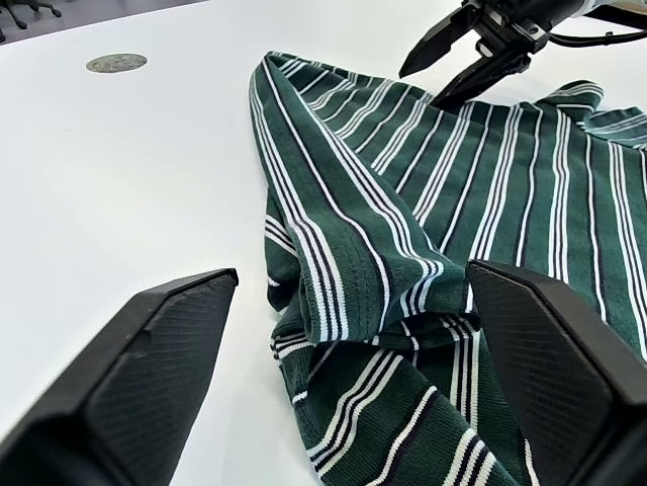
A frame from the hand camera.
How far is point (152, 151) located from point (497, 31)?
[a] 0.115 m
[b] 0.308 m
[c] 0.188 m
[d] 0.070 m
[b]
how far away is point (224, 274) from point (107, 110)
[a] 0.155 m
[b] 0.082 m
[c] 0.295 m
[c]
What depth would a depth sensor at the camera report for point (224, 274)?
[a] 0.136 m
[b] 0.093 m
[b]
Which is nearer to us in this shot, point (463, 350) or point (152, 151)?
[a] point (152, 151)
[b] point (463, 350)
[b]
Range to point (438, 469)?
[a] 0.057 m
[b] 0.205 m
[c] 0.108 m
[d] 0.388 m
[c]
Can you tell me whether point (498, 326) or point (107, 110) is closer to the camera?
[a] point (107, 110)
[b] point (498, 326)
[b]
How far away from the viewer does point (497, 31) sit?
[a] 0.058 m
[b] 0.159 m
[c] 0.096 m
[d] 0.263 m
[d]
